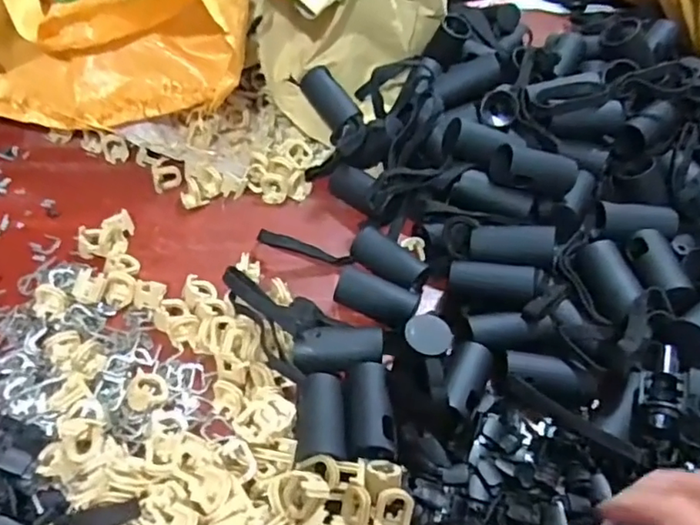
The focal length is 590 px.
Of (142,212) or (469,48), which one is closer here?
(142,212)

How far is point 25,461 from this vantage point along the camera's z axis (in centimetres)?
34.2

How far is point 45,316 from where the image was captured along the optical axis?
414mm

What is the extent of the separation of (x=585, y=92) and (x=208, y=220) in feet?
1.090

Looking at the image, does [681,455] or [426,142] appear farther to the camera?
[426,142]

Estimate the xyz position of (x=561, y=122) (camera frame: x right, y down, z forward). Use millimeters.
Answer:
(173, -115, 495)

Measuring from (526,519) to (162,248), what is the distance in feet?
1.093

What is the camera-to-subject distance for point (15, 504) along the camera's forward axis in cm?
32.4

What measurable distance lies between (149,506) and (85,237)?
0.736ft

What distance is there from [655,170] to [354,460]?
1.164 ft

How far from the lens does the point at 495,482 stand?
0.368 meters

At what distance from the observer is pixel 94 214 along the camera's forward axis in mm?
494

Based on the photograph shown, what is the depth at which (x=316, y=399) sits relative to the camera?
37.9cm

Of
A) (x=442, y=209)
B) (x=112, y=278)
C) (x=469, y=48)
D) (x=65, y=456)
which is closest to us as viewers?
(x=65, y=456)

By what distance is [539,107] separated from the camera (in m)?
0.497

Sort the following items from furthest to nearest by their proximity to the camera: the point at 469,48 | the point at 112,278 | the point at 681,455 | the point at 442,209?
the point at 469,48, the point at 442,209, the point at 112,278, the point at 681,455

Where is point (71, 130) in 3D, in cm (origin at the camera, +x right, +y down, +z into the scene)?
(-26.3, -12.5, 54.6)

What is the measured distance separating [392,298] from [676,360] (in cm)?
18.9

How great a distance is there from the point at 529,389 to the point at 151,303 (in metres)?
0.272

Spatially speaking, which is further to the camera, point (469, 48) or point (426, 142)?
point (469, 48)

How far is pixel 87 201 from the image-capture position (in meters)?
0.503

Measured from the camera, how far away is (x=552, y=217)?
18.94 inches

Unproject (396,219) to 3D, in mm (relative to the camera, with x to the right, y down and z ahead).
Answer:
(40, -37, 513)
